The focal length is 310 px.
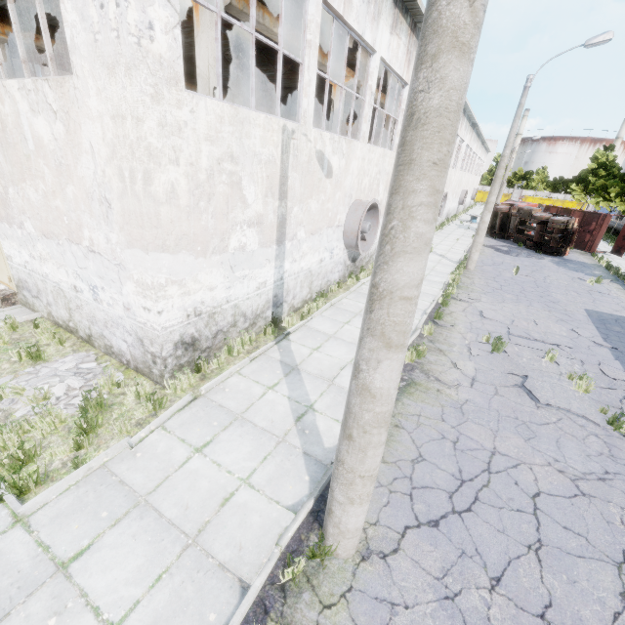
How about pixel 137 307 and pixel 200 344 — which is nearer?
pixel 137 307

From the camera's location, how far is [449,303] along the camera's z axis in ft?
41.3

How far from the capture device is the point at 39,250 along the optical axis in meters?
7.38

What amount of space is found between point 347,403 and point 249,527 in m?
2.48

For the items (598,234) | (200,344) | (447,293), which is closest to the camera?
(200,344)

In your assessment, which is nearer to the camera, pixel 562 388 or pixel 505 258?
pixel 562 388

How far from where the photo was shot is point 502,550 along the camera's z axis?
168 inches

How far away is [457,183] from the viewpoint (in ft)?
116

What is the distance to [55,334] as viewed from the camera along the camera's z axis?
7434 mm

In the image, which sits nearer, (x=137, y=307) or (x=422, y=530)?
(x=422, y=530)

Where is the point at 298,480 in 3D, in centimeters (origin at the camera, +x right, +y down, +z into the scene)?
(-22, 266, 493)

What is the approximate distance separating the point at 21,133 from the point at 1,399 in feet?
16.8

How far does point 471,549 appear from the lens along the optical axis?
4250 millimetres

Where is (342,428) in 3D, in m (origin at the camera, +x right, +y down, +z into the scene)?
(0.32, 1.25, 3.37)

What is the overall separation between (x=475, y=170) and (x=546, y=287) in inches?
1700

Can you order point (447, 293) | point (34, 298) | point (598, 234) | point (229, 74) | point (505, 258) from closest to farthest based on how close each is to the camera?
point (34, 298) → point (447, 293) → point (505, 258) → point (229, 74) → point (598, 234)

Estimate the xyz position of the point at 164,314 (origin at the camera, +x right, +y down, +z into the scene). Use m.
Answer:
(-2.81, 0.05, 5.93)

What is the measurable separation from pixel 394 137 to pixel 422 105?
14.4 metres

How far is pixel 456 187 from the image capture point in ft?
118

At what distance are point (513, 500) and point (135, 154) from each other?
7.91m

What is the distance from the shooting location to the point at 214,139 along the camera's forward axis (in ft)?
18.9

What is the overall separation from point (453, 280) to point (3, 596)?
15.6m

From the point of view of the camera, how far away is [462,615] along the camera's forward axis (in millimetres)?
3594
